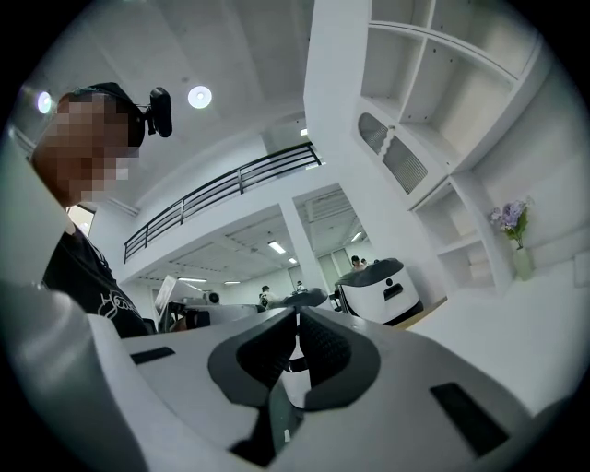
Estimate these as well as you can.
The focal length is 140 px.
**depth check: the surface at x=339, y=178 vs the balcony railing at x=221, y=194, which is farther
Tell me briefly.**
The balcony railing at x=221, y=194 is the more distant one.

**depth check: the surface at x=377, y=225 vs the surface at x=407, y=194, which is farther
Tell me briefly.**
The surface at x=377, y=225 is the more distant one.

**depth check: the surface at x=406, y=314 vs the surface at x=379, y=190, which is farther
Tell me briefly.**
The surface at x=379, y=190 is the more distant one.

**depth check: the surface at x=247, y=157 vs the surface at x=405, y=195, which is farther
Tell me briefly.**
The surface at x=247, y=157 is the more distant one.

**dist the surface at x=405, y=195 to the balcony railing at x=221, y=194 (meters)? Tell me briefly.**
They're about 3.13 m apart.

**If I drew a straight line from the surface at x=339, y=178 to the surface at x=406, y=314, how long would it be (meters)? Tell me briefly.**
Looks like 1.99 m.

